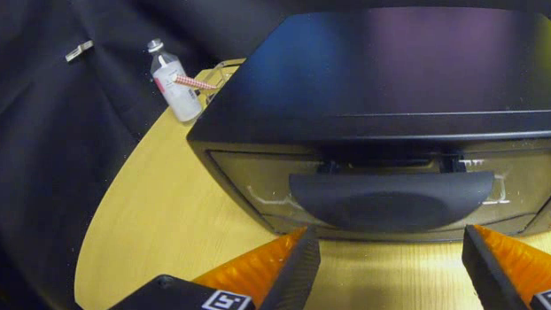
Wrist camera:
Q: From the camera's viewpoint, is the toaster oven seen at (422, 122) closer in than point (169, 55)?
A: yep
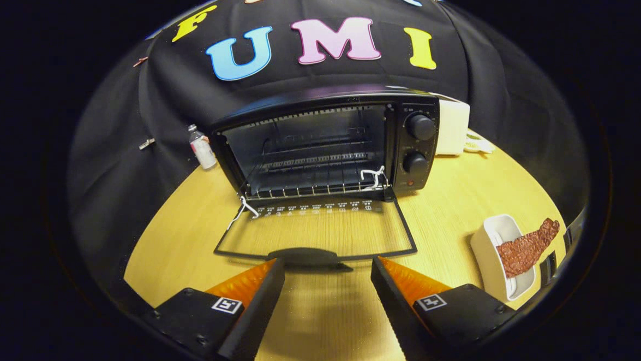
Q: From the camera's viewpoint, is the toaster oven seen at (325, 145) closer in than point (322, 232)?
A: nope
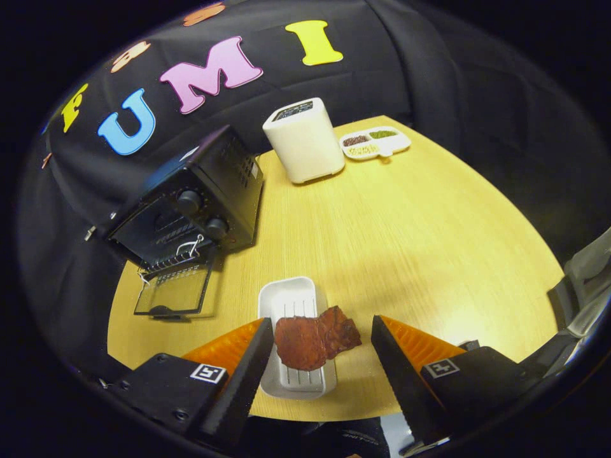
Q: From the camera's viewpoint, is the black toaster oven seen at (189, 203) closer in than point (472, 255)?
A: nope
